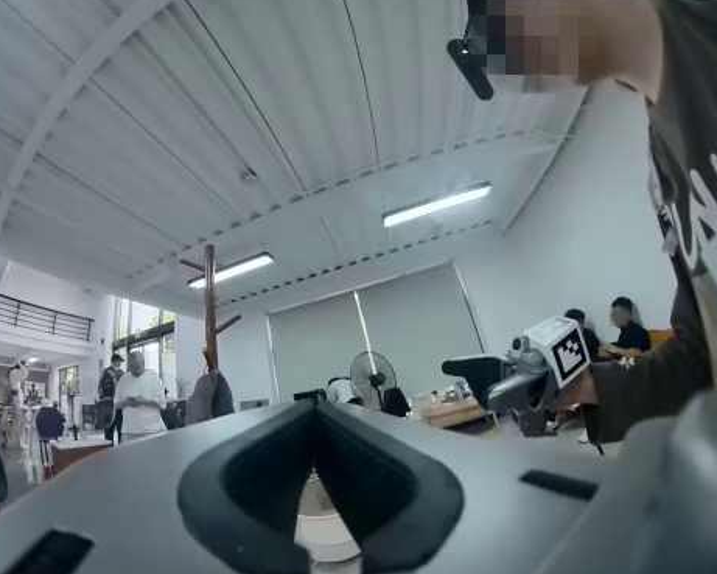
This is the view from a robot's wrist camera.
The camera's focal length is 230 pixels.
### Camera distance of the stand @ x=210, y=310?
62 centimeters

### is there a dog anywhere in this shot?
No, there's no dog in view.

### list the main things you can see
Gripper jaws, people, fan, wooden pole rack, ceiling lights, blinds, handheld device with a square marker

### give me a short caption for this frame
A wrist-camera view past dark gripper jaws into a bright, high-ceilinged room with several people.

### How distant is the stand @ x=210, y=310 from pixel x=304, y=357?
342 centimeters

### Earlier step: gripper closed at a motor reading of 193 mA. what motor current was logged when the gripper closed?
193 mA

